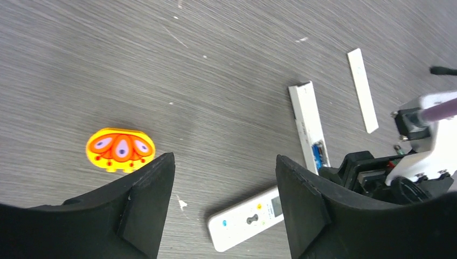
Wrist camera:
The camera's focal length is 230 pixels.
The off-center distance of the slim white rectangular remote control from the gripper centerline is 1.3 cm to the right.
Looking down the gripper's axis, the fingertips are behind the slim white rectangular remote control by 1.9 cm.
